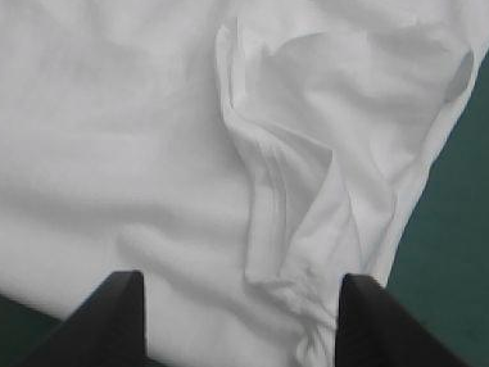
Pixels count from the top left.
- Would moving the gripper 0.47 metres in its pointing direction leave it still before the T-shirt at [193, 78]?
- no
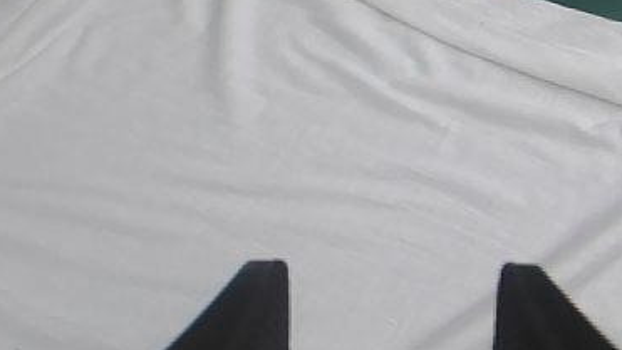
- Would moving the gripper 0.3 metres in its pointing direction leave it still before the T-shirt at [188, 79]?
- yes
